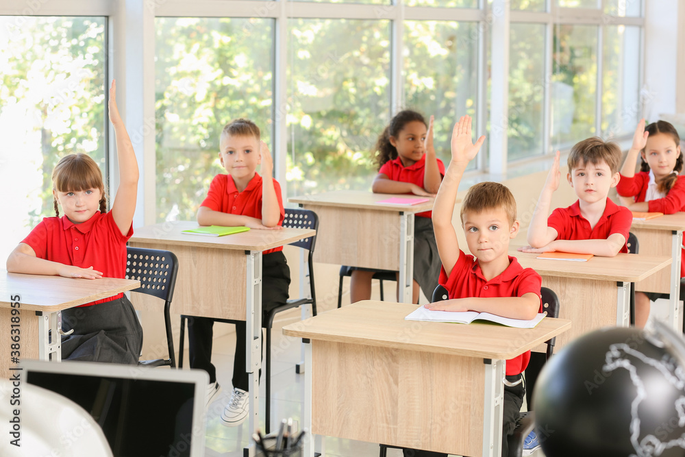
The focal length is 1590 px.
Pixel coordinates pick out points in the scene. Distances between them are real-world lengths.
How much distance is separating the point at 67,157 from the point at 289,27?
434 cm

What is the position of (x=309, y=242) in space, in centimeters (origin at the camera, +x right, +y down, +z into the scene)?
(-14, 6, 659)

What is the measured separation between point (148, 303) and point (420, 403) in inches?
103

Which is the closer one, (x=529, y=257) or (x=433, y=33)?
(x=529, y=257)

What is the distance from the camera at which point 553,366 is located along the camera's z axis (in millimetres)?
1723

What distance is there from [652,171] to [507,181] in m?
4.26

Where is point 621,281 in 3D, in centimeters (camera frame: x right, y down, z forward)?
(86, 16, 489)

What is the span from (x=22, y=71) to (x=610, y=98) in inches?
464

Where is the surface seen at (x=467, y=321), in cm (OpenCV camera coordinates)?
(30, 22, 374)

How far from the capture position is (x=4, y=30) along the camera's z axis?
239 inches

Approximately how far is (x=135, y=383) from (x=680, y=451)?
0.64 meters

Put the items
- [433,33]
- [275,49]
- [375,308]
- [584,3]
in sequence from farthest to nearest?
[584,3] > [433,33] > [275,49] > [375,308]

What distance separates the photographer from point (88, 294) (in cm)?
412

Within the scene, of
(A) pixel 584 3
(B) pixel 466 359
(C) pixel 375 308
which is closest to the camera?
(B) pixel 466 359

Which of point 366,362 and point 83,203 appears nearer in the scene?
point 366,362

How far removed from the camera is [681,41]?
17.7 meters

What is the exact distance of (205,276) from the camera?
5.82m

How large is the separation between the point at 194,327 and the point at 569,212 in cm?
153

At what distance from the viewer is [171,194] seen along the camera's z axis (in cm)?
777

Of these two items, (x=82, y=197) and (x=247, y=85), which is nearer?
(x=82, y=197)

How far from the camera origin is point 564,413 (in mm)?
1648

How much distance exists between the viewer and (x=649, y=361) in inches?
64.8

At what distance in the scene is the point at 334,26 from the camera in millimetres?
9719
